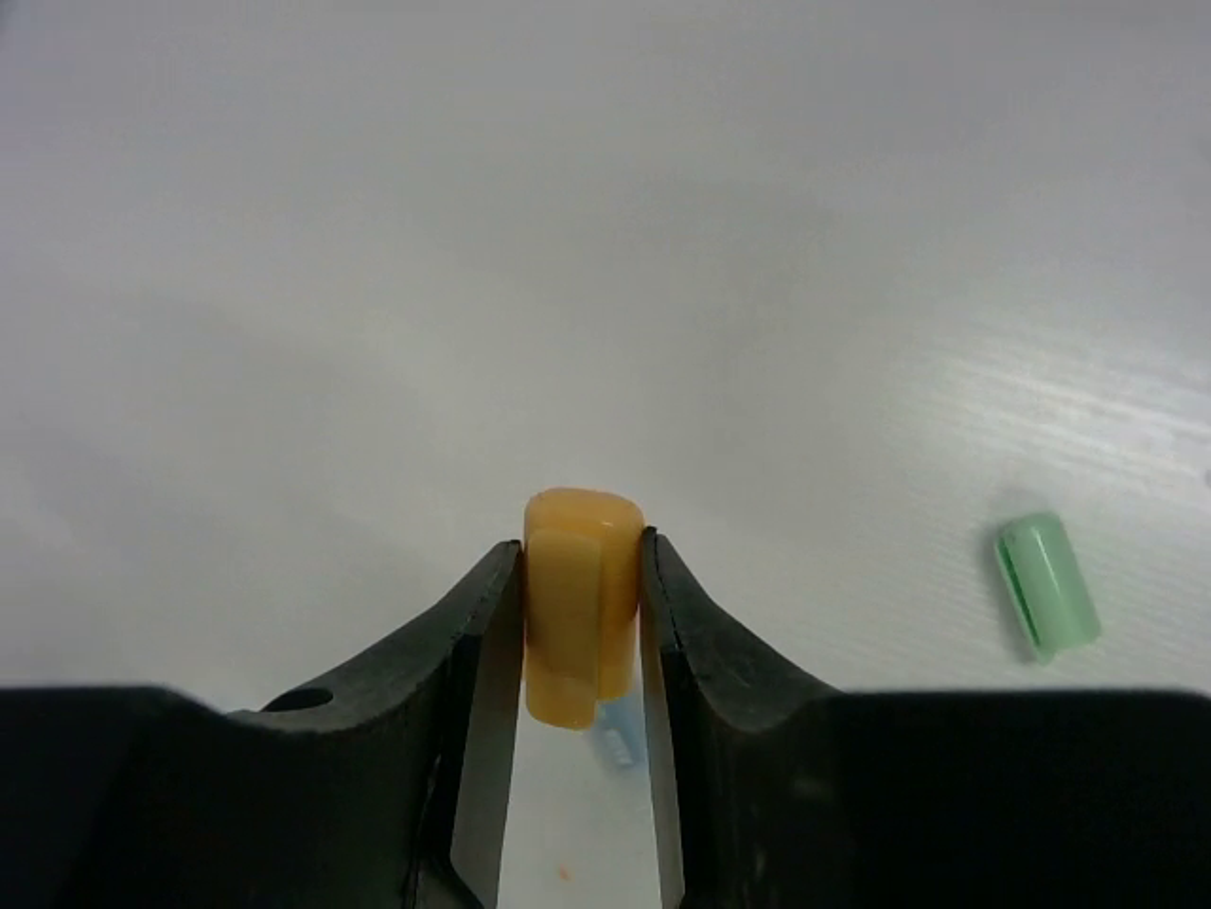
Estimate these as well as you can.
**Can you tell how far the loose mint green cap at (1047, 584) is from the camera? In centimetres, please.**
21.9

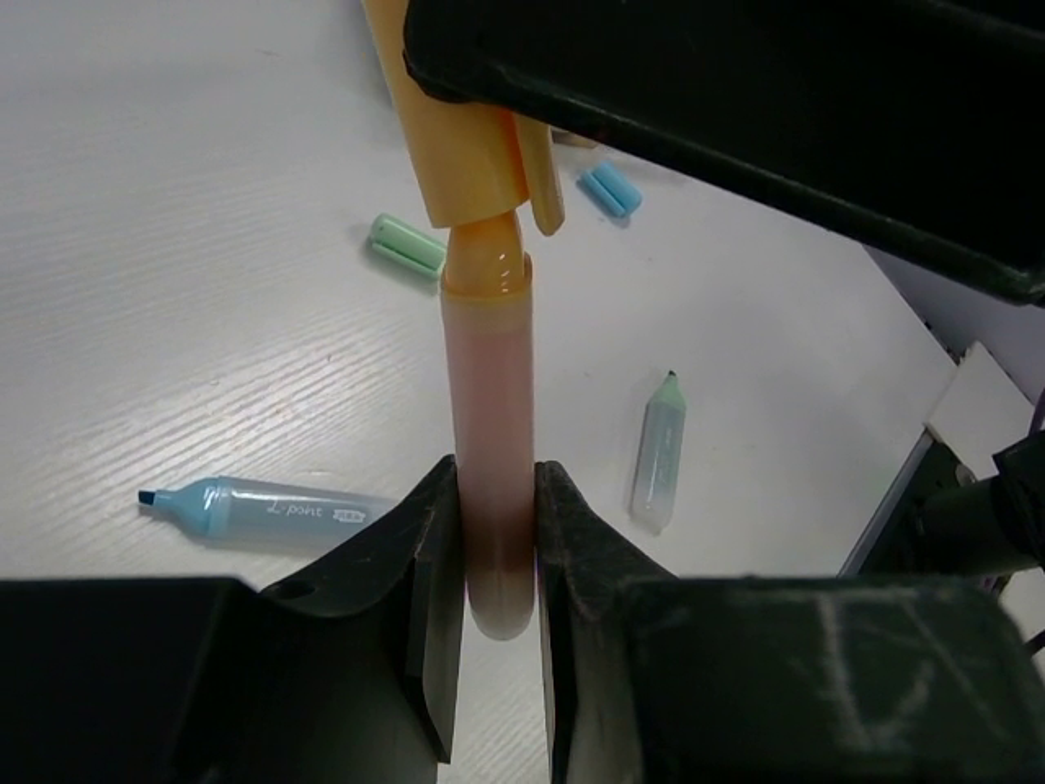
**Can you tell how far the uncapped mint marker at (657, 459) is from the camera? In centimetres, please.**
35.9

